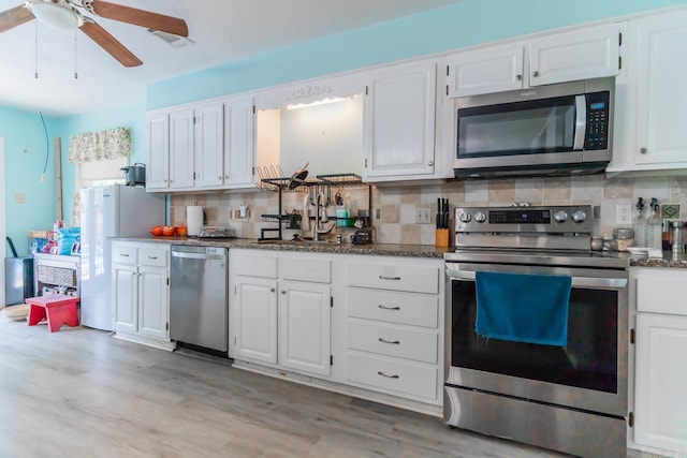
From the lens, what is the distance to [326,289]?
234cm

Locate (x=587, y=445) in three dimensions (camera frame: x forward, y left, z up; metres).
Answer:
(1.70, -1.16, -1.03)

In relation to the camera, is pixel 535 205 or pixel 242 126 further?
pixel 242 126

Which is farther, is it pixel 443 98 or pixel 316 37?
pixel 316 37

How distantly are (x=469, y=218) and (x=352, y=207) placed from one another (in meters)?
0.98

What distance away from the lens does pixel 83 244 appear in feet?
12.2

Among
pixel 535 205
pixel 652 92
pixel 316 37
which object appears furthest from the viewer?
pixel 316 37

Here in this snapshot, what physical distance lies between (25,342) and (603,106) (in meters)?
4.78

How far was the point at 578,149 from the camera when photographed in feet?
6.28

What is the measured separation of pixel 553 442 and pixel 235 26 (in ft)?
10.7

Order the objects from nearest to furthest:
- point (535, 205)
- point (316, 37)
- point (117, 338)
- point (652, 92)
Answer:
point (652, 92) < point (535, 205) < point (316, 37) < point (117, 338)

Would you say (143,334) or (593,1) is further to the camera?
(143,334)

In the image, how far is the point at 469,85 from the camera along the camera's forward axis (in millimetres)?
2221

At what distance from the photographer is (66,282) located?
4059mm

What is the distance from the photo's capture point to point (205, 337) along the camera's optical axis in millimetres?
2863

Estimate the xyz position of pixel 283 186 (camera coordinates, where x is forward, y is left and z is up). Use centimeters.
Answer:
(310, 52, 37)

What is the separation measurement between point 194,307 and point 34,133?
4.11 meters

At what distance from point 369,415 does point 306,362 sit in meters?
0.56

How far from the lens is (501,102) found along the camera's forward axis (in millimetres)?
2068

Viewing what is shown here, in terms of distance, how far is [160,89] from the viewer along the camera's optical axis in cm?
371

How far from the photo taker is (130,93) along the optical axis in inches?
164

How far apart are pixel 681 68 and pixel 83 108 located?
19.6 feet

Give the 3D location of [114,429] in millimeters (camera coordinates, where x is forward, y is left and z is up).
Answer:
(1908, 1225, -1073)
